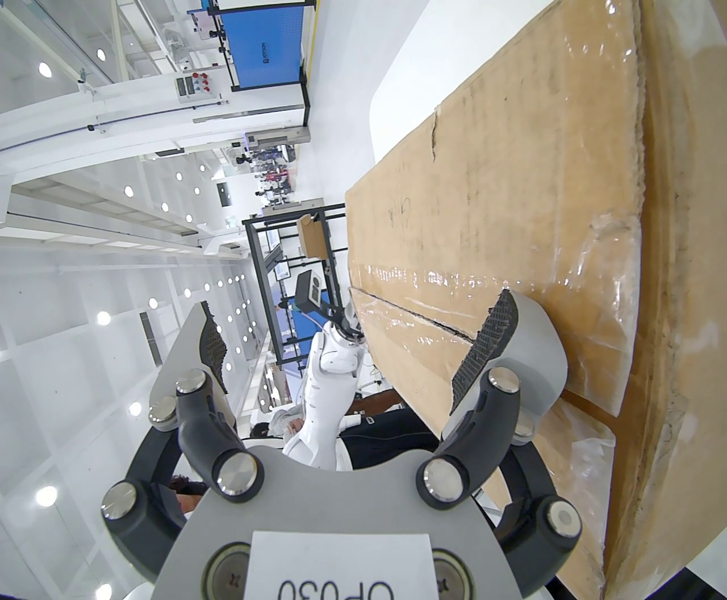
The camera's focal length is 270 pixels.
Prompt: Relative to pixel (315, 304), how far back does pixel (391, 137) sit?
(a) 0.100 m
(b) 0.010 m
(c) 0.046 m
(d) 0.021 m
Response: (a)

Prompt: Is it the case that pixel (433, 44) is closer to the camera than pixel (488, 16)?
(a) Yes
(b) No
Response: (b)

Prompt: Could you tell me how far apart pixel (470, 50) and pixel (433, 44) really are?
(a) 0.028 m
(b) 0.150 m
(c) 0.085 m
(d) 0.049 m
Response: (c)

